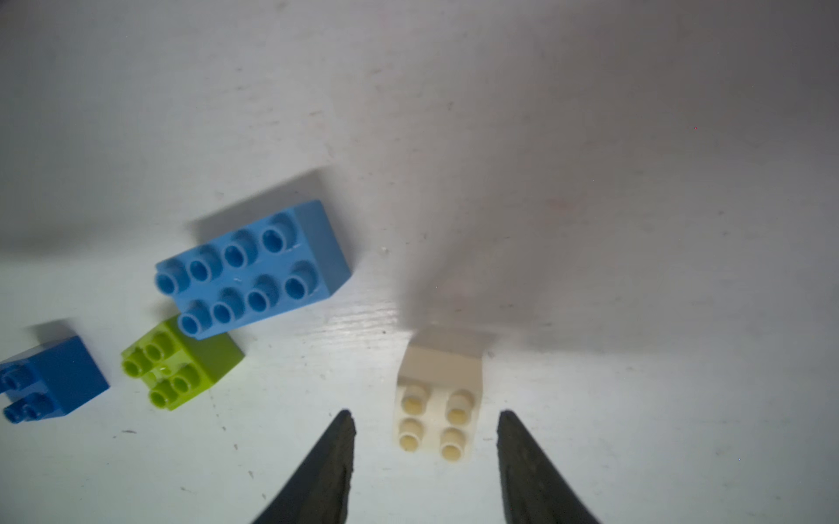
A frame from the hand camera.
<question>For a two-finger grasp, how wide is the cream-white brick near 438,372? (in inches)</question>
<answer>~1.2 inches</answer>
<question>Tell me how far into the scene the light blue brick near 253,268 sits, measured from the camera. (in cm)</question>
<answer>~10.4 centimeters</answer>
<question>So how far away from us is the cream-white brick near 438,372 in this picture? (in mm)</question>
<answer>~114 millimeters</answer>
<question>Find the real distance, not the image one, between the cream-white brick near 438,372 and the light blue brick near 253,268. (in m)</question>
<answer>~0.077 meters</answer>
